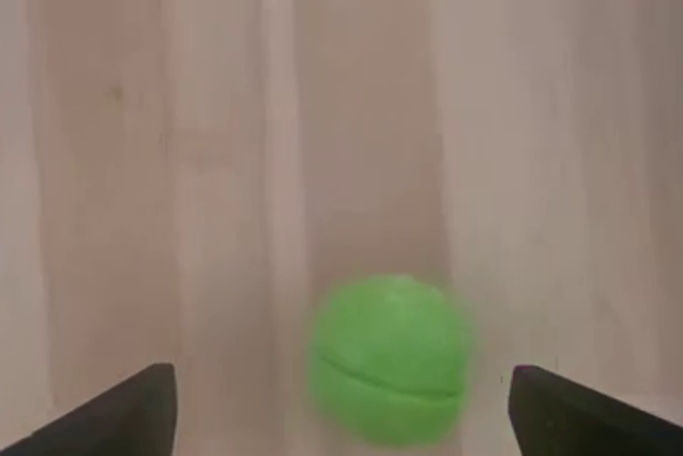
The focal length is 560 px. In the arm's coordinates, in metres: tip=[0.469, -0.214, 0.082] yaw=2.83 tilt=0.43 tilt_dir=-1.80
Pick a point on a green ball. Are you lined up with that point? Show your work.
Green ball: at (390, 349)
Spot straight below the gripper: (321, 376)
Gap right in the image ~ 0.018 m
Gap up in the image ~ 0.009 m
Image right, in the arm's axes = (cos(yaw), sin(yaw)) = (cos(2.83), sin(2.83)) = (-0.952, 0.307)
Image up, in the arm's axes = (-sin(yaw), cos(yaw)) = (-0.307, -0.952)
Move = gap right * image right + gap up * image up = 0.018 * (-0.952, 0.307) + 0.009 * (-0.307, -0.952) = (-0.020, -0.003) m
Goal = tip + move = (0.469, -0.214) + (-0.020, -0.003) = (0.449, -0.217) m
Distance to move = sqrt((-0.020)**2 + (-0.003)**2) = 0.02022 m
Lined up (within 0.02 m)? 0.02022 >= 0.02, so no
